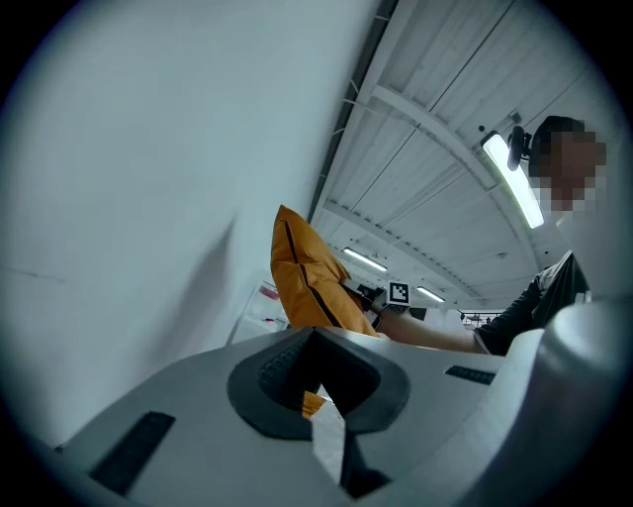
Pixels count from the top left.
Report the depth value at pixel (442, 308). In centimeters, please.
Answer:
about 392.8 centimeters
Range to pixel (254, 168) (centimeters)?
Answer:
about 44.1 centimeters
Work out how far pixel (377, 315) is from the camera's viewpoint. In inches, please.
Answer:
about 13.7 inches
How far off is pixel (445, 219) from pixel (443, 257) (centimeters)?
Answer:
about 109.8 centimeters
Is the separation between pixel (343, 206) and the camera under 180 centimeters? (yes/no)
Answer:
no
